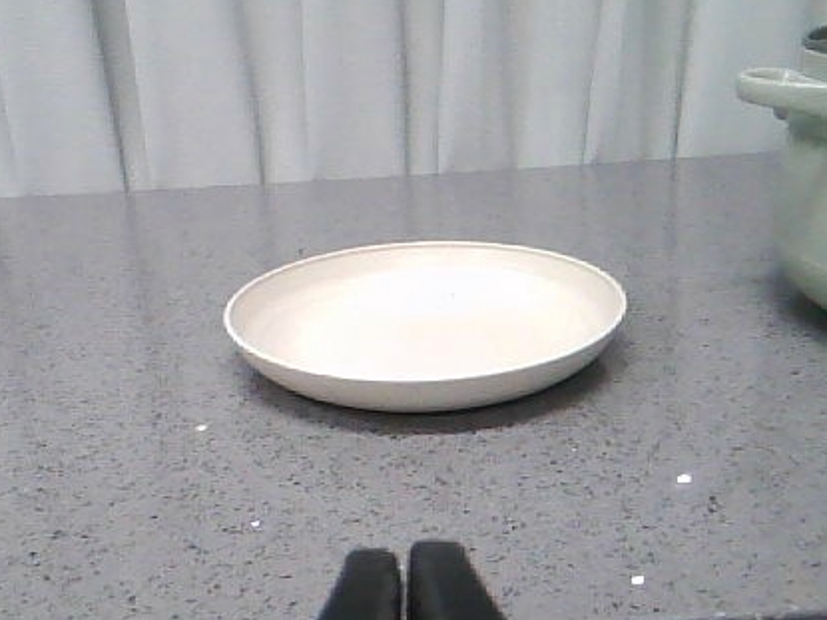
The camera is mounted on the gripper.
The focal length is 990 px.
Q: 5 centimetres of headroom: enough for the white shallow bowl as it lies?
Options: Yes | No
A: Yes
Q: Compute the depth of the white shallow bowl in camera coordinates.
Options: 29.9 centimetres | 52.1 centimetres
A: 52.1 centimetres
